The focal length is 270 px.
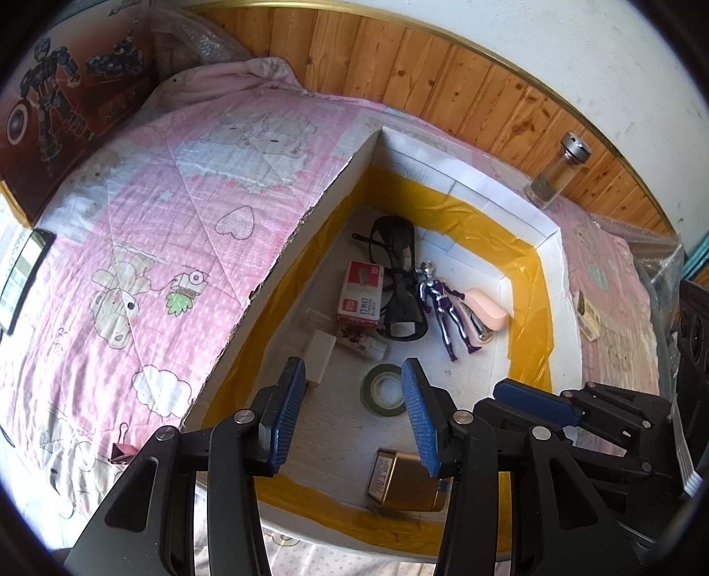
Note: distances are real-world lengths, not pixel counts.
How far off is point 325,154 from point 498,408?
0.387 m

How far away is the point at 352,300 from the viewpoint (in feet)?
0.793

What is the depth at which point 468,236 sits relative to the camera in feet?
0.952

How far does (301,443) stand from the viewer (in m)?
0.197

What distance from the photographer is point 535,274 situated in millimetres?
250

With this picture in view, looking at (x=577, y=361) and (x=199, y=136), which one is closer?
(x=577, y=361)

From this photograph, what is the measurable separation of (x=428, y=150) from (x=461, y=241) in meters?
0.119

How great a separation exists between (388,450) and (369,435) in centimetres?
2.1

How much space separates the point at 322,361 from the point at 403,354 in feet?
0.283

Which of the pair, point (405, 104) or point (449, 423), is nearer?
point (449, 423)

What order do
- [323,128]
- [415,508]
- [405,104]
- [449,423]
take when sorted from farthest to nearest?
[405,104]
[323,128]
[415,508]
[449,423]

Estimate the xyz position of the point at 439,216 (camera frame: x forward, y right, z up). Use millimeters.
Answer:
(286, 99, 86)

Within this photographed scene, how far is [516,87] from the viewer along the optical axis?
36.1 cm

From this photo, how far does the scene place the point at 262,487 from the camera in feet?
0.409

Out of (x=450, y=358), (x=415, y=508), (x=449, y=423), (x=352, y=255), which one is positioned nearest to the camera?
(x=449, y=423)

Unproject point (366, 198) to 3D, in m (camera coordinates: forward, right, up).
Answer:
(0.302, 0.018, 0.110)

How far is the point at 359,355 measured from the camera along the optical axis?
0.242 m

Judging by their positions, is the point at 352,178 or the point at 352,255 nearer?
the point at 352,178

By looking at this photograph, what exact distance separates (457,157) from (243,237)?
1.399ft

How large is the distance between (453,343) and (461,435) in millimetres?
214

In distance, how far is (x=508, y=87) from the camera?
369 millimetres

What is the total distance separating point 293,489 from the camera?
15.2 cm

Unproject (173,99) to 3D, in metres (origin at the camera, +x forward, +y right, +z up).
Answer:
(0.358, -0.358, 0.393)
